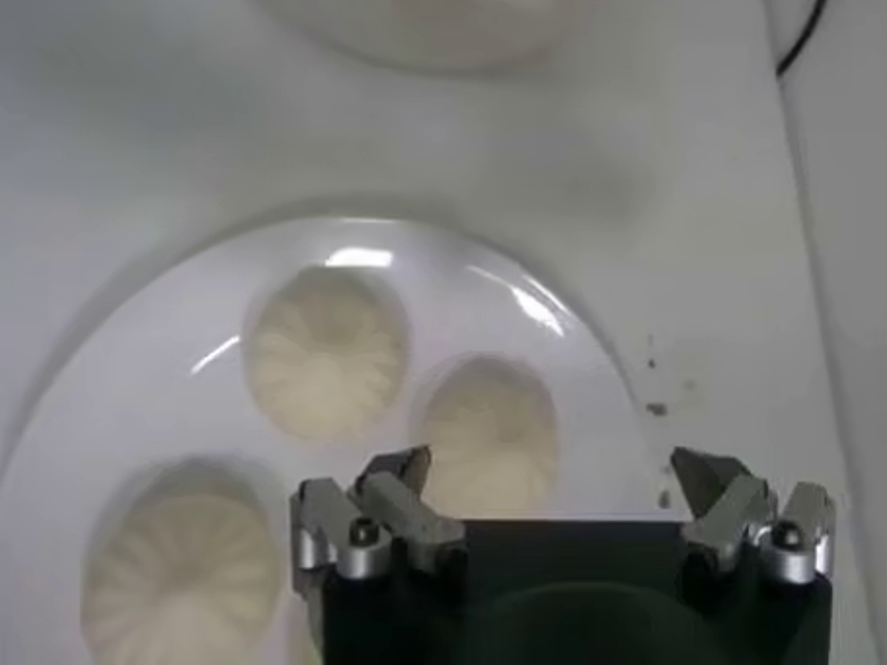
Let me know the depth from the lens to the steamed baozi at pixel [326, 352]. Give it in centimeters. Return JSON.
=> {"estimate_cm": 34.0}
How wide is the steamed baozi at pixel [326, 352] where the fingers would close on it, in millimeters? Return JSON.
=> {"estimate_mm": 82}
